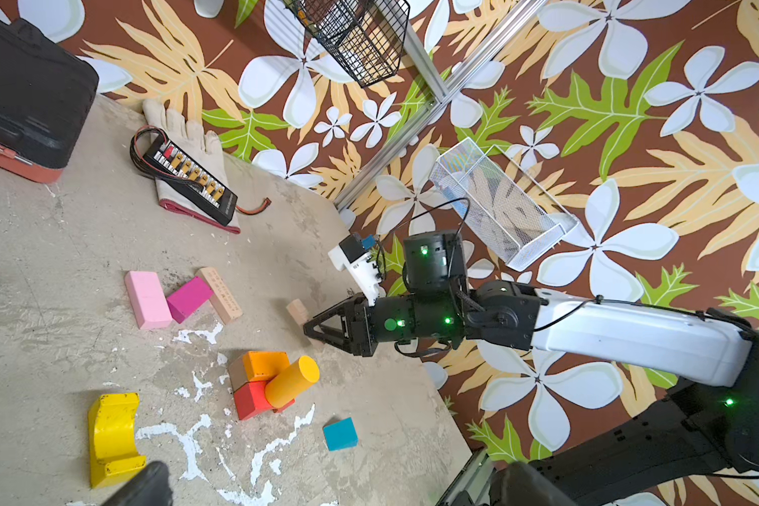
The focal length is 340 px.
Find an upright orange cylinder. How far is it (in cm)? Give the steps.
Location: (292, 380)
Endpoints: (268, 401), (315, 362)
Span in pixels = sqrt((315 - 268)**2 + (401 - 362)**2) = 61 px
Physical span ~ 6.5 cm
Depth = focal length * physical span / span in pixels = 340 * 6.5 / 61 = 36.2 cm
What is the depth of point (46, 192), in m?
0.35
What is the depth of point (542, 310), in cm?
35.8
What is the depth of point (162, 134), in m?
0.49
